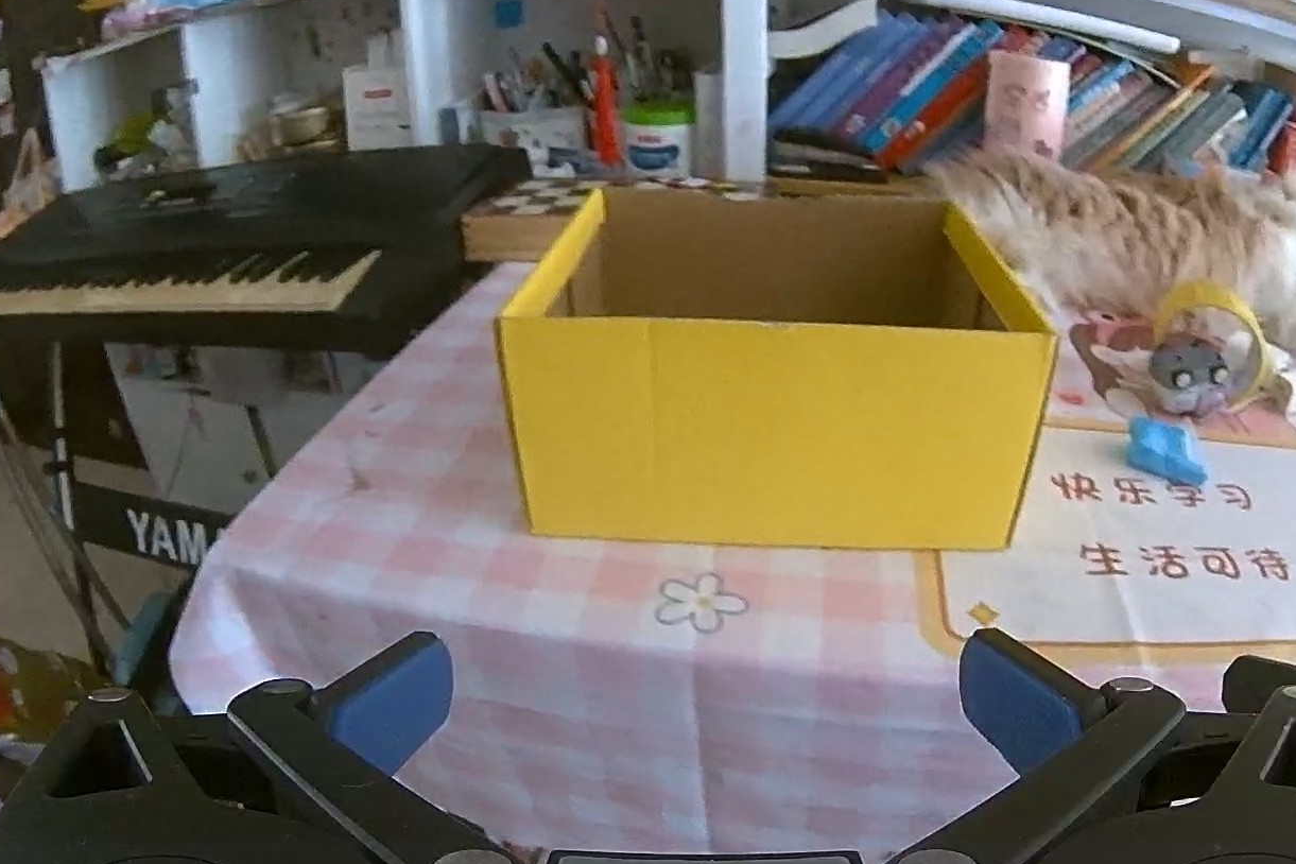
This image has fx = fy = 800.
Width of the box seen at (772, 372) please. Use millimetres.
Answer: 236 millimetres
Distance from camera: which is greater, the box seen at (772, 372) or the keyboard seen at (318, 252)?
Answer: the keyboard
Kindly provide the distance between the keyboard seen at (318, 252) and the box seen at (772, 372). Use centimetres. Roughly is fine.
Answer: 59 centimetres
